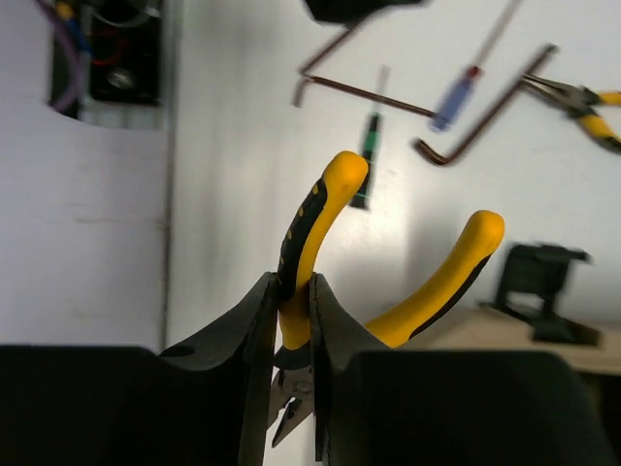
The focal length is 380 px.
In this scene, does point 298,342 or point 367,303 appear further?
point 367,303

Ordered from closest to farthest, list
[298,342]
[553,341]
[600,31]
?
1. [298,342]
2. [553,341]
3. [600,31]

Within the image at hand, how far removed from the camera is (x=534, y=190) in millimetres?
410

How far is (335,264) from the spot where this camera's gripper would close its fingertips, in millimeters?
257

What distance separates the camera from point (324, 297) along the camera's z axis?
114mm

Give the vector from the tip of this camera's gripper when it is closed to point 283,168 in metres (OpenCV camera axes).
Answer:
(-0.022, -0.089, 0.244)

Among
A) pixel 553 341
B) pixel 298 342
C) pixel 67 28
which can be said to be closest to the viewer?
pixel 298 342

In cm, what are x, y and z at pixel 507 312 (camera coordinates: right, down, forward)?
(14.5, 5.4, 27.8)

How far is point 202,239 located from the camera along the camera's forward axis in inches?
15.54

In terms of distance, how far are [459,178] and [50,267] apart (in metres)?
0.436

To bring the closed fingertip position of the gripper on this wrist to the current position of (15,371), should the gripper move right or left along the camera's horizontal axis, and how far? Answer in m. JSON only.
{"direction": "left", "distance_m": 0.019}

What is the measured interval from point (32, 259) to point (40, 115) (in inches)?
5.74

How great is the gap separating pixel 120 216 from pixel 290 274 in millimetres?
315

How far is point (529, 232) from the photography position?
41.4 centimetres

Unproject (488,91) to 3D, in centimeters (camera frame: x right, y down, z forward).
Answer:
(18.8, -15.5, 39.8)

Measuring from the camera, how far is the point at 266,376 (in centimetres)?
10.2

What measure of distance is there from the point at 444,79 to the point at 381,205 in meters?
0.147

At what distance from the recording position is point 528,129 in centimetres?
40.4

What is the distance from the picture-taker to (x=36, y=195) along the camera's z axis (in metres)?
0.380

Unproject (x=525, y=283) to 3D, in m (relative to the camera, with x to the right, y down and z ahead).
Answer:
(0.158, 0.033, 0.278)

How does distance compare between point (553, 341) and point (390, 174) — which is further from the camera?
point (390, 174)

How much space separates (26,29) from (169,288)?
288 mm

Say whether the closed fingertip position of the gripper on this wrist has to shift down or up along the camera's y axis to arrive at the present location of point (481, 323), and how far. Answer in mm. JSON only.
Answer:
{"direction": "down", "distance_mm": 37}

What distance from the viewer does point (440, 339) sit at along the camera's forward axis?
0.789ft

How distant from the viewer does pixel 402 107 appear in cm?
39.2

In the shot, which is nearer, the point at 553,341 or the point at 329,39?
the point at 553,341

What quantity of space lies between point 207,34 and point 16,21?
181 millimetres
